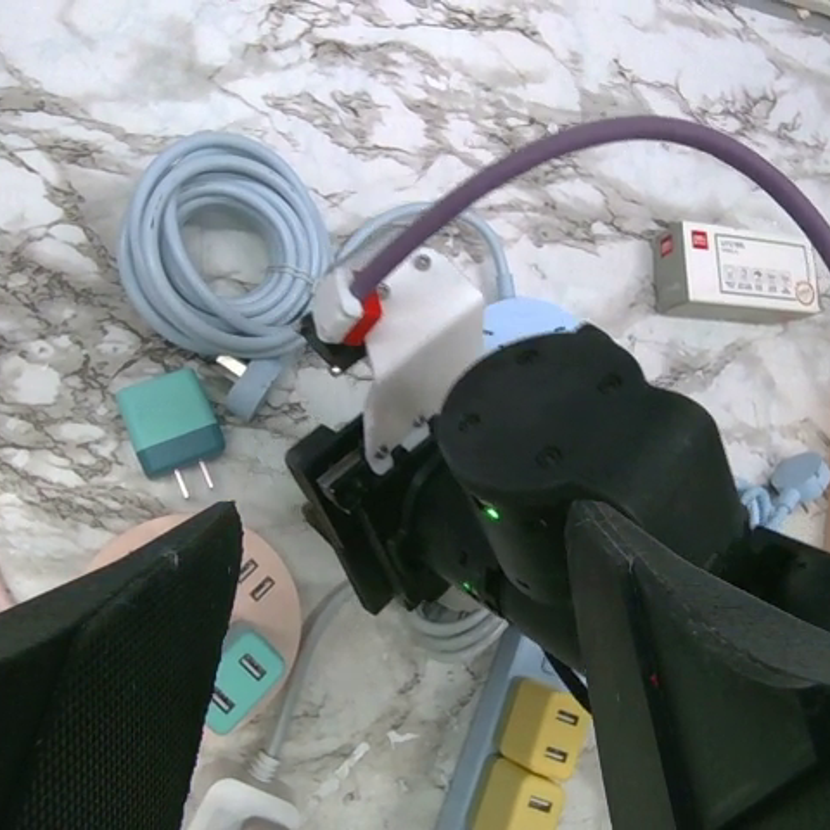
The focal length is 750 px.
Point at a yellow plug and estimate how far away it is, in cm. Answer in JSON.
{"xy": [543, 735], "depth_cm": 36.1}
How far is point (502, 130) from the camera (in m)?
0.49
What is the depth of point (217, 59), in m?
0.43
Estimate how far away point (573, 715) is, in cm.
36.7
